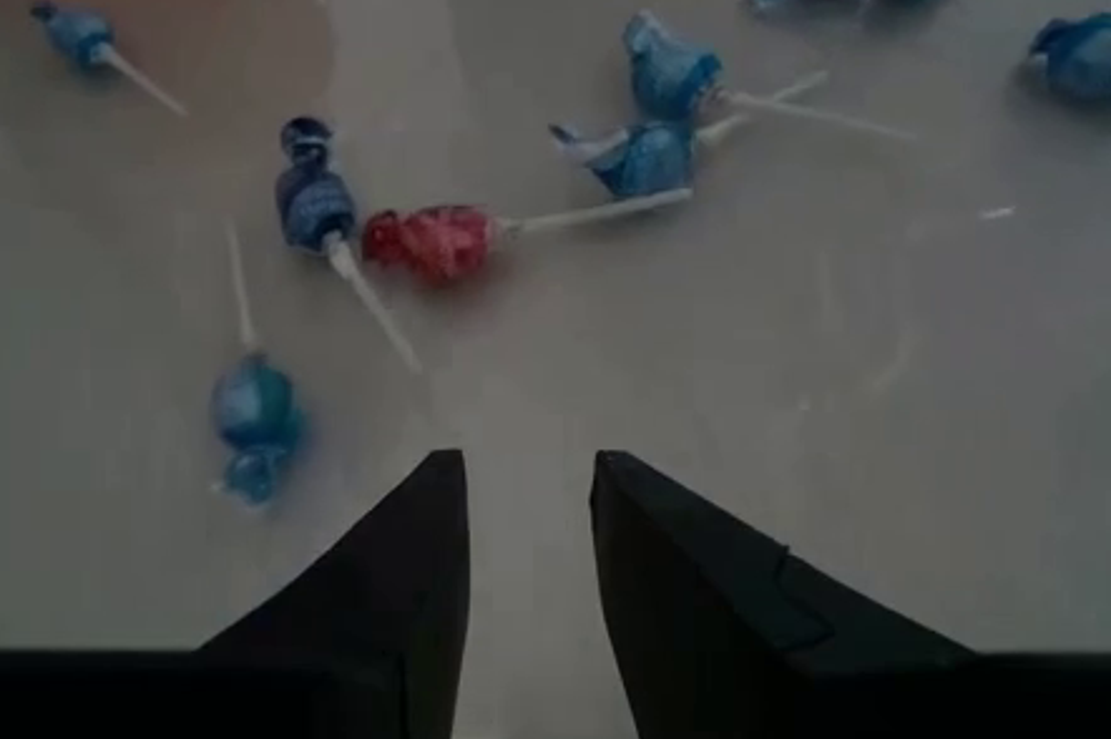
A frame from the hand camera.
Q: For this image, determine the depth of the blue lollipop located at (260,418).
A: About 17.8 centimeters.
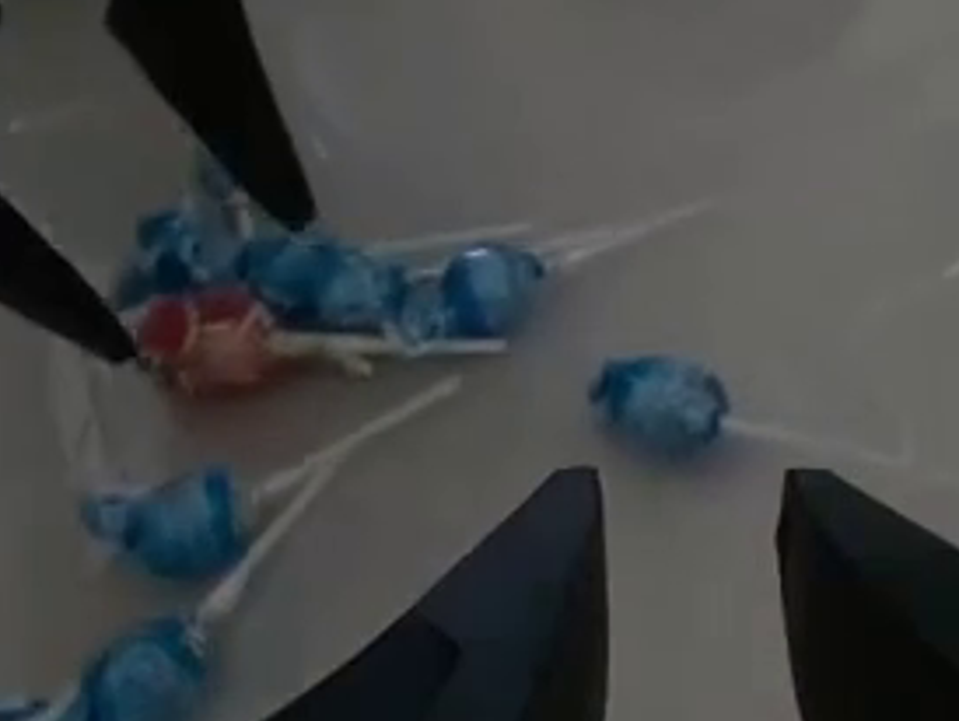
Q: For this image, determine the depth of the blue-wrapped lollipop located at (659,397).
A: About 24.3 centimeters.
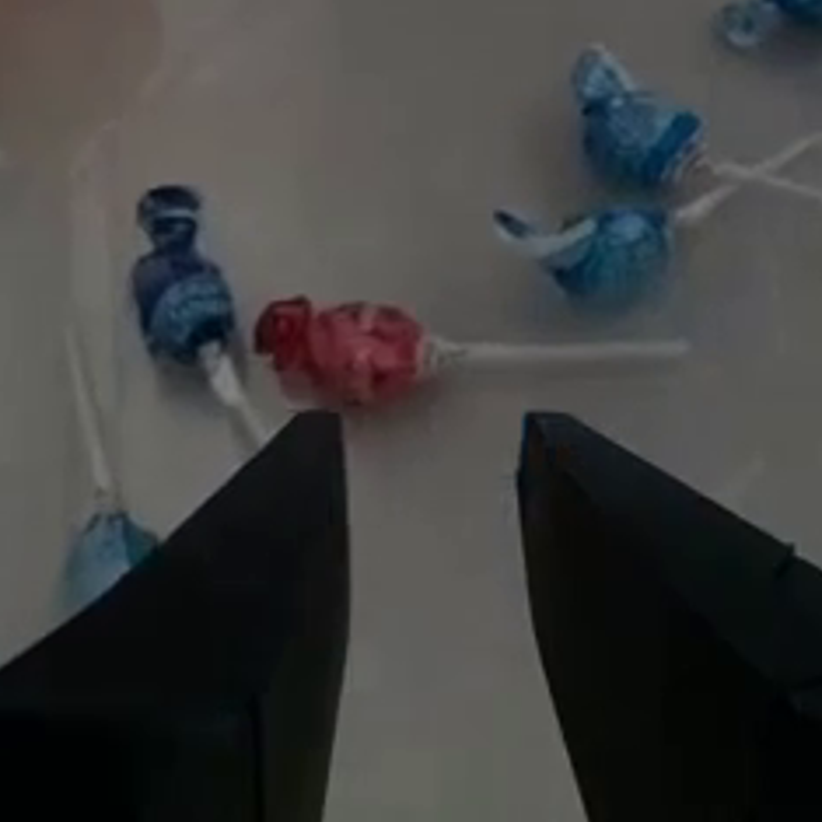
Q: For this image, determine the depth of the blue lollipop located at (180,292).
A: About 22.6 centimeters.
